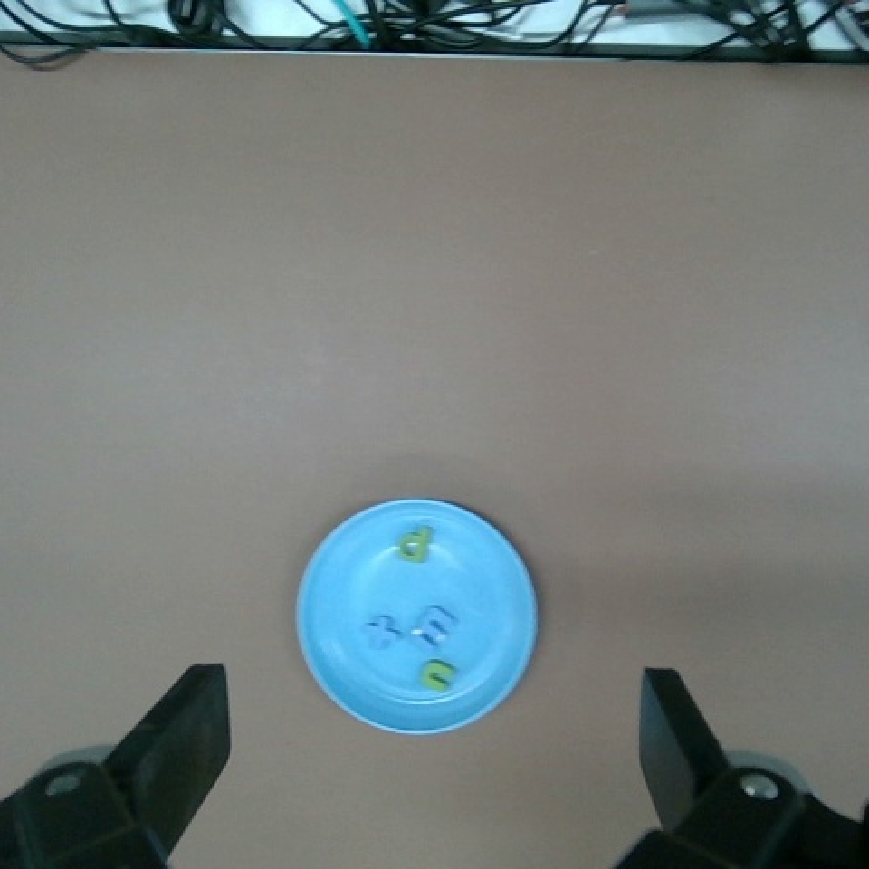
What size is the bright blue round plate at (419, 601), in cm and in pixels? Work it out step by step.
True size ≈ 20.2 cm
Edges: (297, 616), (536, 616)
Apparent size = 536 - 297 = 239 px
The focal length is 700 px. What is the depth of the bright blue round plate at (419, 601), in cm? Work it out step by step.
Depth = focal length * true size / apparent size = 700 * 20.2 / 239 = 59.2 cm
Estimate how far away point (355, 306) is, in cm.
61.6
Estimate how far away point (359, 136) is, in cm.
61.6
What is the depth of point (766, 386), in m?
0.61
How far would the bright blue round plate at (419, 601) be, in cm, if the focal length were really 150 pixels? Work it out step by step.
Depth = focal length * true size / apparent size = 150 * 20.2 / 239 = 12.7 cm
